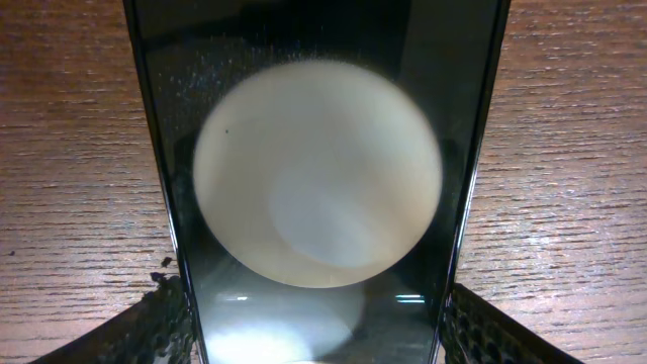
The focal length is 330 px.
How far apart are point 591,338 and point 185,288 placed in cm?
12.4

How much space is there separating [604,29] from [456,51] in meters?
0.034

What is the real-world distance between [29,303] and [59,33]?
81 millimetres

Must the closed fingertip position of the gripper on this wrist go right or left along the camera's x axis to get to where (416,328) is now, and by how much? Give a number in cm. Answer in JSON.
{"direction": "right", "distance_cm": 2.7}

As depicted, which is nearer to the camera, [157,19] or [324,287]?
[157,19]

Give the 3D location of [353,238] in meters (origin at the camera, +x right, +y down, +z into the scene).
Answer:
(0.007, 0.013, 0.077)

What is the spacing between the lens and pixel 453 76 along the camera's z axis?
6.5cm

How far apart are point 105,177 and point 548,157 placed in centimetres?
11.0

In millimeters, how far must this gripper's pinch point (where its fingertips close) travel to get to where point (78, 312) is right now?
75

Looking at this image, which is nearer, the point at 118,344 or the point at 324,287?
the point at 118,344

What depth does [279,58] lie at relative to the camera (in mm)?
62

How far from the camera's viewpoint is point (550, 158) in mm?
79

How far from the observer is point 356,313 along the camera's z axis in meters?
0.088

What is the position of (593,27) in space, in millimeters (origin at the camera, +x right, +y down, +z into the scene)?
(57, -32, 68)

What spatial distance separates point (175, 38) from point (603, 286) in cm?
12.7

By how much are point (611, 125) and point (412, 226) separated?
52mm

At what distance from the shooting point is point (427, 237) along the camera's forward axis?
3.13 inches

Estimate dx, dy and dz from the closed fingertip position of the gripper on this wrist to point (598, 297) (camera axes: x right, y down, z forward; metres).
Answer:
(0.082, 0.000, 0.001)

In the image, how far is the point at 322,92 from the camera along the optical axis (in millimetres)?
64

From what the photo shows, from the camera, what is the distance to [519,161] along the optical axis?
0.080 m

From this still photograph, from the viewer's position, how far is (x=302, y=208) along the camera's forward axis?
7.3cm

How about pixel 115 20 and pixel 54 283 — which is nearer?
pixel 115 20

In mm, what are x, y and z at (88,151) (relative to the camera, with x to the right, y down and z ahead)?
(-57, -8, 79)

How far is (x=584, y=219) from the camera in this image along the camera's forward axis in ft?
0.282
